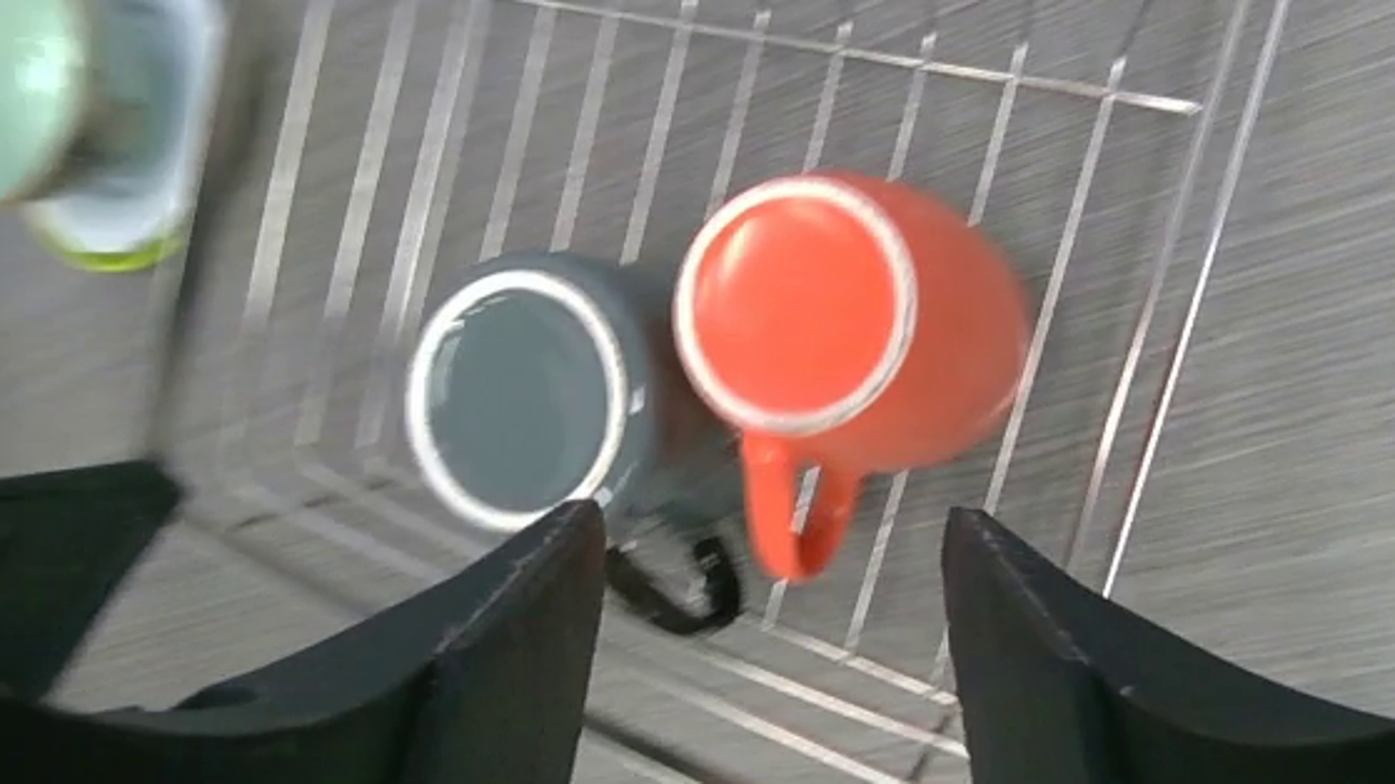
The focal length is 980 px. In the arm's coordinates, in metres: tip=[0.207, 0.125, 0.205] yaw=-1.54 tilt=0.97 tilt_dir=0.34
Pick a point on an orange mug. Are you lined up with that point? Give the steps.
Orange mug: at (847, 318)
Where the gripper would land, going straight down: (1011, 487)
Error right in the image ~ -0.012 m
Error up in the image ~ 0.041 m
Image right, in the arm's axes = (cos(yaw), sin(yaw)) = (cos(-1.54), sin(-1.54)) = (0.031, -1.000)
Image up, in the arm's axes = (-sin(yaw), cos(yaw)) = (1.000, 0.031)
Move = error right * image right + error up * image up = -0.012 * (0.031, -1.000) + 0.041 * (1.000, 0.031) = (0.041, 0.013) m
Goal = tip + move = (0.207, 0.125) + (0.041, 0.013) = (0.248, 0.138) m
Distance to move = sqrt(0.041**2 + 0.013**2) = 0.043 m
Lined up (within 0.02 m)? 0.043 >= 0.02, so no
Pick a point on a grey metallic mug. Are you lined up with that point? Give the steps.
Grey metallic mug: at (547, 393)
Where the gripper would land, going straight down: (1011, 487)
Error right in the image ~ -0.102 m
Error up in the image ~ 0.027 m
Image right, in the arm's axes = (cos(yaw), sin(yaw)) = (cos(-1.54), sin(-1.54)) = (0.031, -1.000)
Image up, in the arm's axes = (-sin(yaw), cos(yaw)) = (1.000, 0.031)
Move = error right * image right + error up * image up = -0.102 * (0.031, -1.000) + 0.027 * (1.000, 0.031) = (0.024, 0.103) m
Goal = tip + move = (0.207, 0.125) + (0.024, 0.103) = (0.231, 0.228) m
Distance to move = sqrt(0.024**2 + 0.103**2) = 0.106 m
Lined up (within 0.02 m)? 0.106 >= 0.02, so no
